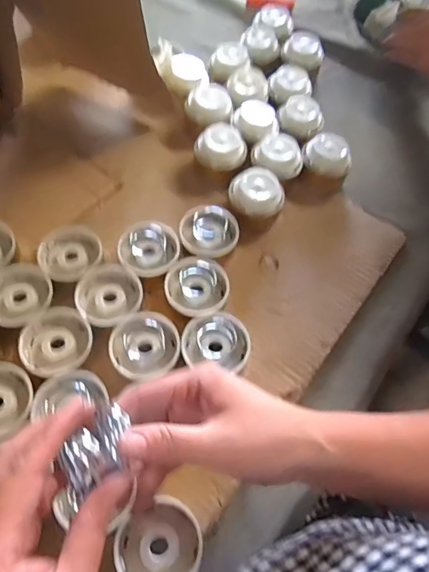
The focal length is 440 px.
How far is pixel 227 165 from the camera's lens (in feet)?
1.817

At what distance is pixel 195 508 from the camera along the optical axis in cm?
38.3

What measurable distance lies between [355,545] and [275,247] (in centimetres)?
33.5

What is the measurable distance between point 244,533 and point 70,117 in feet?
1.806

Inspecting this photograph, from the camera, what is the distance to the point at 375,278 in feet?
1.699

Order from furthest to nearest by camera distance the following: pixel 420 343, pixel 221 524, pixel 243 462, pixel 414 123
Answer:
pixel 420 343, pixel 414 123, pixel 221 524, pixel 243 462

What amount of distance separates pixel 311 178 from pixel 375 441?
37.8 centimetres

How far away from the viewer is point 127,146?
0.587 meters

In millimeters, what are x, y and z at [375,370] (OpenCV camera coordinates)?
(177, 93, 482)

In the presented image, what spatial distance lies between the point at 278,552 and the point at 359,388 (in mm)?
203

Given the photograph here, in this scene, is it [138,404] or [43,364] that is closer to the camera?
[138,404]

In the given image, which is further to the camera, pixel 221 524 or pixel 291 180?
pixel 291 180

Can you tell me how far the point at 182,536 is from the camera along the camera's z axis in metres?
0.354

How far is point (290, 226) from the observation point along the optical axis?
547 mm

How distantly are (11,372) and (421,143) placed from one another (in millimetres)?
621

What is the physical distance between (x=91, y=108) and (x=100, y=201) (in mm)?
161

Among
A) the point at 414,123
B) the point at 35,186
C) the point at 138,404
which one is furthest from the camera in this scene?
the point at 414,123

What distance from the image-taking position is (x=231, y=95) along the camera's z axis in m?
0.601

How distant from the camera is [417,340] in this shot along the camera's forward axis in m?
0.967

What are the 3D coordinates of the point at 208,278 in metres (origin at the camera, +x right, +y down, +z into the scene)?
(-0.007, -0.008, 0.475)

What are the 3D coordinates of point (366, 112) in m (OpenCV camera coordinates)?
(0.234, -0.267, 0.675)

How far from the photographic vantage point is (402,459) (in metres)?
0.292

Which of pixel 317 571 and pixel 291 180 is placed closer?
pixel 317 571
